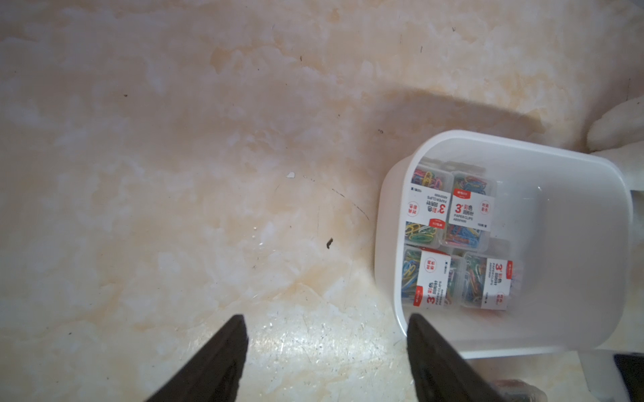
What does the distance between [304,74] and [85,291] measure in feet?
0.803

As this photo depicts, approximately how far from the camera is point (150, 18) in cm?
18.2

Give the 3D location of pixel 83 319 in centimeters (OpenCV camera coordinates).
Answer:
(-18.7, 8.7, 17.5)

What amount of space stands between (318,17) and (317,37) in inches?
0.69

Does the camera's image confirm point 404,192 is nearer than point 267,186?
Yes

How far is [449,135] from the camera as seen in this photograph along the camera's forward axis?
0.554 feet

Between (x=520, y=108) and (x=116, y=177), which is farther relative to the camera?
(x=520, y=108)

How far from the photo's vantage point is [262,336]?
0.204 m

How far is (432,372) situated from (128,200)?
22.6 cm

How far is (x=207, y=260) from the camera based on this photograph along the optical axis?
0.635 ft

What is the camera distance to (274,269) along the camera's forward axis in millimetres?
206

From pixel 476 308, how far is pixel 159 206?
0.308 m

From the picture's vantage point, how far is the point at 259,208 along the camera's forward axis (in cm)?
20.3

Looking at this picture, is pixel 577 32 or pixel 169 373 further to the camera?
pixel 577 32

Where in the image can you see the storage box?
[383,216]

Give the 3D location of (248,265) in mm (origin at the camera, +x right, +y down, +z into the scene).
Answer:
(-68, 56, 201)

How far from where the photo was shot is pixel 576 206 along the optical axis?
0.251 metres

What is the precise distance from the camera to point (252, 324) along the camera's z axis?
20.2 cm
